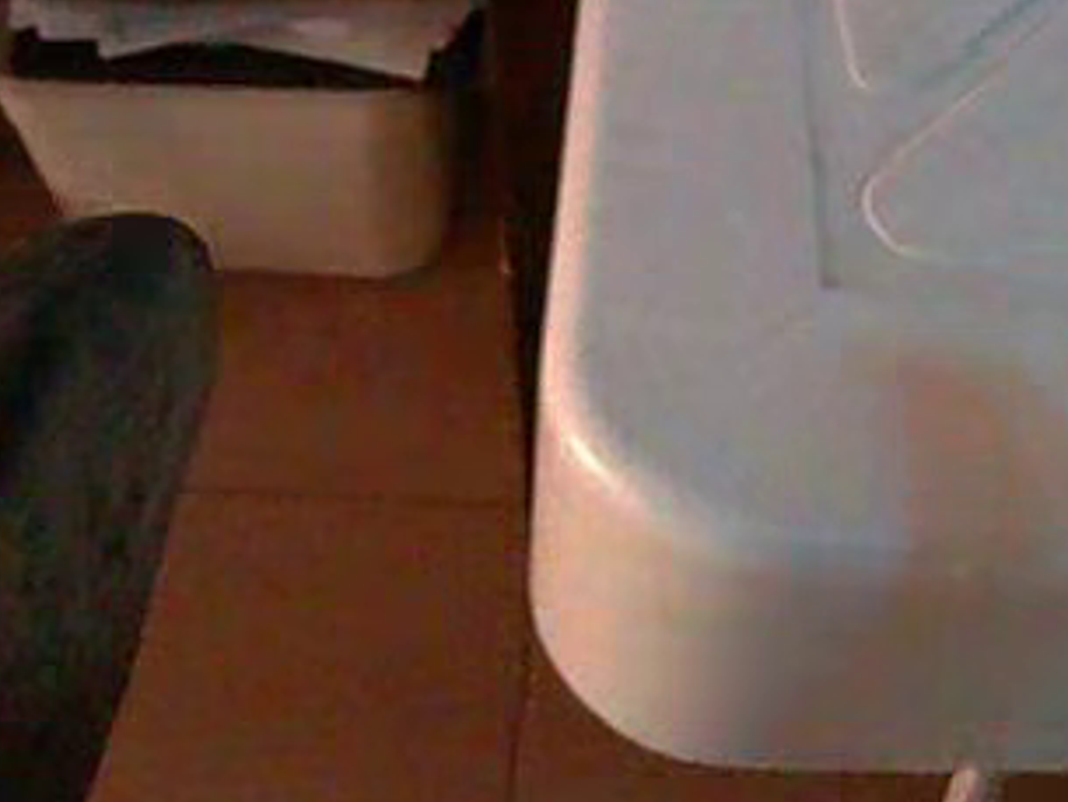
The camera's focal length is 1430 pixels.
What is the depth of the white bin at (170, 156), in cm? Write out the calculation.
Physical size ~ 27.9 cm
Endpoints: (18, 136), (449, 193)
Apparent size = sqrt((449 - 18)**2 + (193 - 136)**2) = 435 px
Depth = focal length * physical size / apparent size = 1430 * 27.9 / 435 = 91.7 cm
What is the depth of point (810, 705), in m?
0.142
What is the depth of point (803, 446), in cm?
13.5
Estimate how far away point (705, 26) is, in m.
0.180
